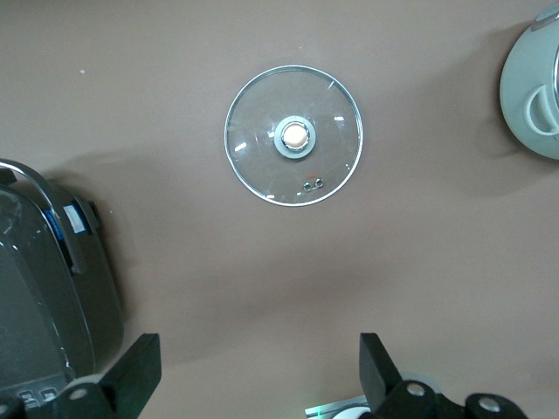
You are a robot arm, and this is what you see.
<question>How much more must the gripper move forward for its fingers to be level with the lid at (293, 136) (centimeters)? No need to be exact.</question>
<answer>39 cm.</answer>
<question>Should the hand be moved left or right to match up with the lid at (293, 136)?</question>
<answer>Right.</answer>
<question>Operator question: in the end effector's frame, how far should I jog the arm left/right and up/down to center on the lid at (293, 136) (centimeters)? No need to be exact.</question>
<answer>3 cm to the right, then 15 cm up.</answer>
